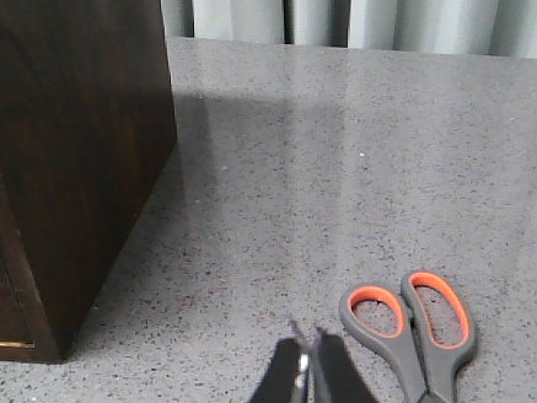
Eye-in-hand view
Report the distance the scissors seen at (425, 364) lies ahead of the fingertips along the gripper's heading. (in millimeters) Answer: 181 millimetres
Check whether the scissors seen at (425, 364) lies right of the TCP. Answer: Yes
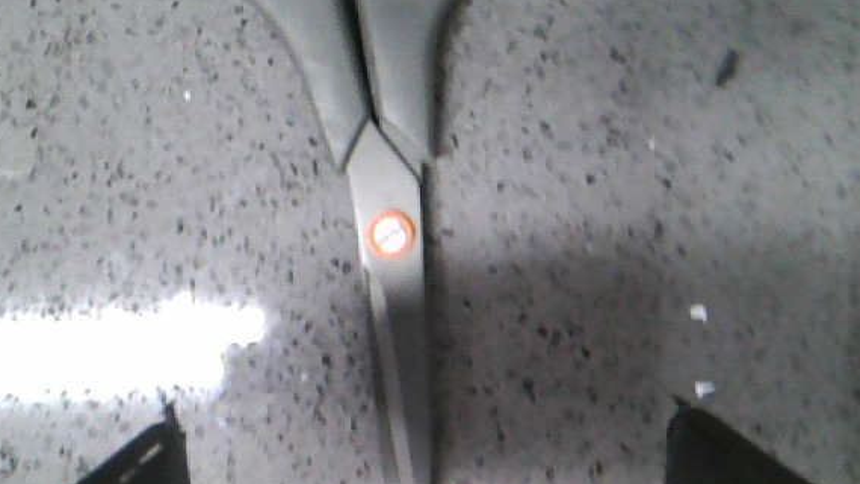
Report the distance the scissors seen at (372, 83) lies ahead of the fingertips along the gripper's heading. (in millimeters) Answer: 68 millimetres
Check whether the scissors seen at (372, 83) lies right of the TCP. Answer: No
